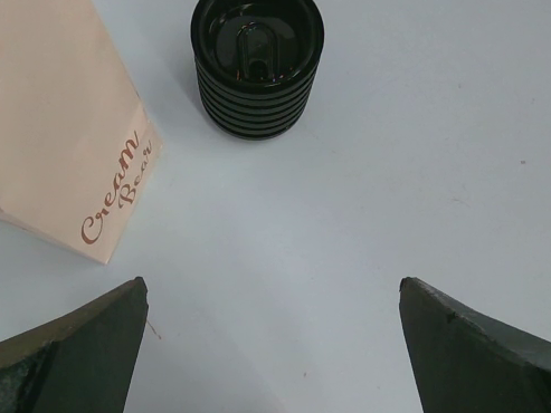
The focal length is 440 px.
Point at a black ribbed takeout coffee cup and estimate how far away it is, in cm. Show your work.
Location: (256, 25)
Edges: (196, 55), (320, 55)
Size in the image = 320 - 196 = 124 px
Physical size ≈ 8.4 cm
Depth = focal length · physical size / size in the image = 440 · 8.4 / 124 = 29.8 cm
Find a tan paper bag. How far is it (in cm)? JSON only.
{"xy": [35, 135], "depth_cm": 20.9}
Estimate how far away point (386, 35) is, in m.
0.394
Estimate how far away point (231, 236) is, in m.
0.352
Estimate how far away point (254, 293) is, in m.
0.343
